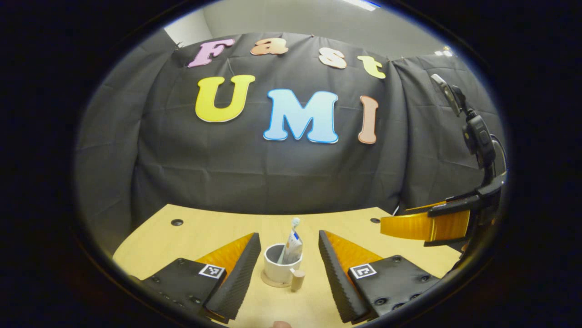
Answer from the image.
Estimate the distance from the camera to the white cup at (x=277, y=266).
11.5 inches.

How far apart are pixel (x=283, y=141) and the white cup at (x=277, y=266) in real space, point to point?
29.5 inches.

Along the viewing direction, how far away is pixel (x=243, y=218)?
28.8 inches.

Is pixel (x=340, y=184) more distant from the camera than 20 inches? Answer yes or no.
Yes.

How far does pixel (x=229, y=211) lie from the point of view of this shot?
35.0 inches.

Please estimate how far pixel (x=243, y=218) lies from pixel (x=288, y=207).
13.1 inches.

